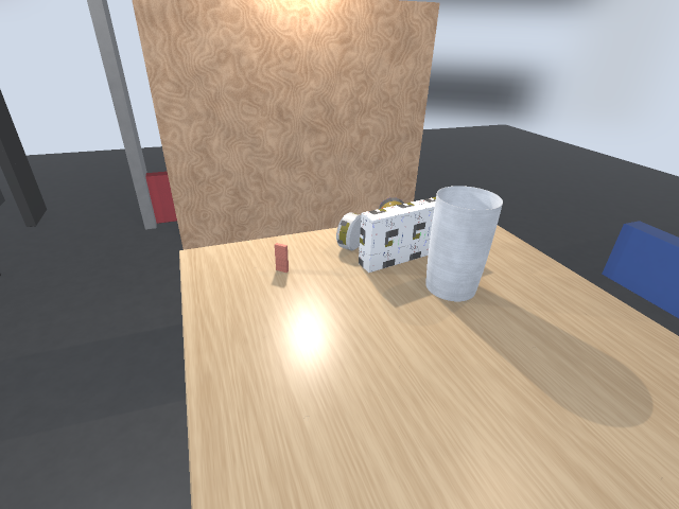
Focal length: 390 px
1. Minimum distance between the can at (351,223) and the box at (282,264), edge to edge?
5.1 inches
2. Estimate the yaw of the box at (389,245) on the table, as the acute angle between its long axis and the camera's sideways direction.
29 deg
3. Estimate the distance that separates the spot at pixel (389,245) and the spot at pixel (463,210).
8.1 inches
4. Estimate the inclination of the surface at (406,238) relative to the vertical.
0 deg
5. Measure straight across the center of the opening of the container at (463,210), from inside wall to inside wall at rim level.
4.4 inches
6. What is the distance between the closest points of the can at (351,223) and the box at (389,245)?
1.5 inches
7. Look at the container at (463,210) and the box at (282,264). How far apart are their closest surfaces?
11.2 inches
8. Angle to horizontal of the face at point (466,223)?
90 deg
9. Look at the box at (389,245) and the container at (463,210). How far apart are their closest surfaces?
2.5 inches
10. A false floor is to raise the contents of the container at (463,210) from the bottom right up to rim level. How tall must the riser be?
7.5 inches
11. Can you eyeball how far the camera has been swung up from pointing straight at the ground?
60 deg
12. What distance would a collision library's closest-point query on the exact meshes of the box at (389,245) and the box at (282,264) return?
6.1 inches
